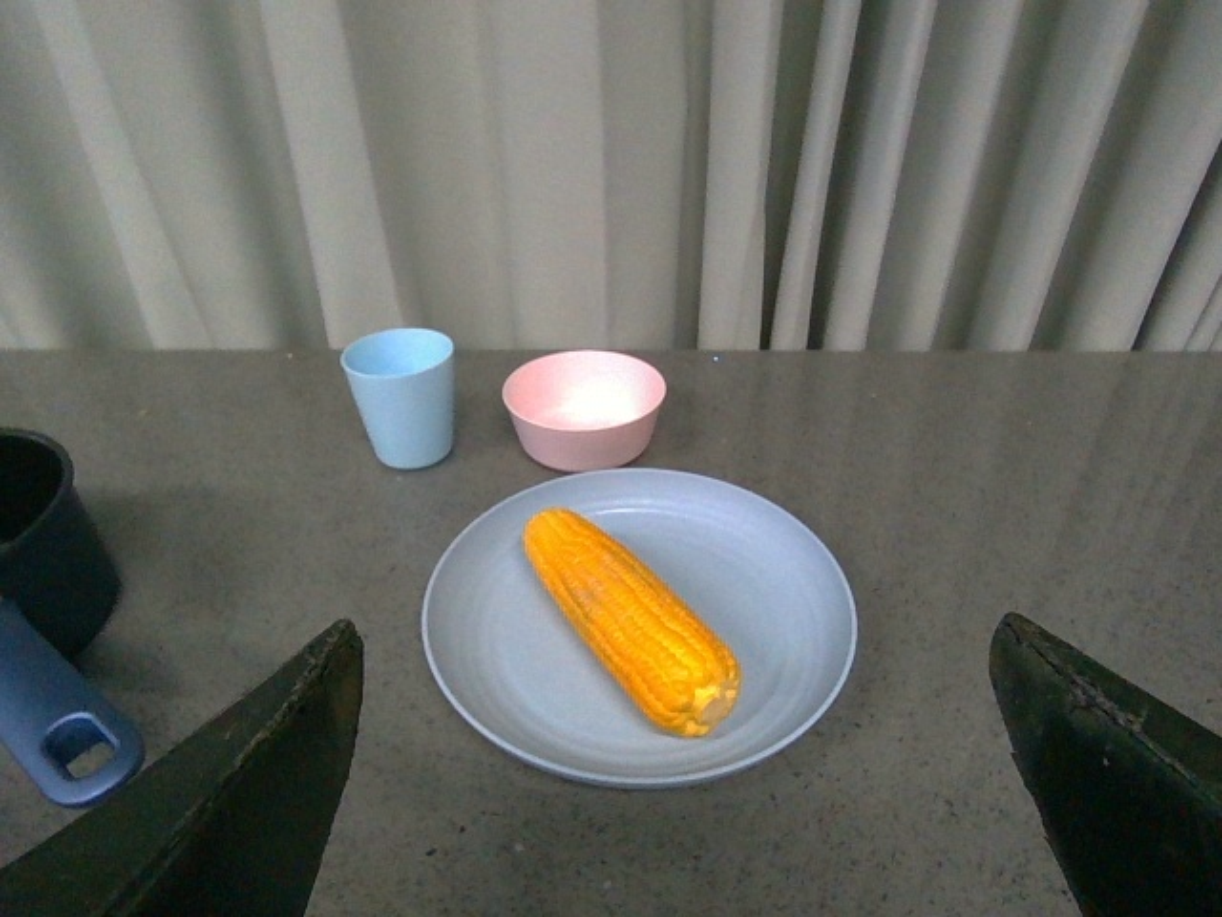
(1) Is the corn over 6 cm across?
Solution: no
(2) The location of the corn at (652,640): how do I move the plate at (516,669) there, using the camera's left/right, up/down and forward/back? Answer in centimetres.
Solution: 6.8 to the right, then 2.4 up, then 4.0 back
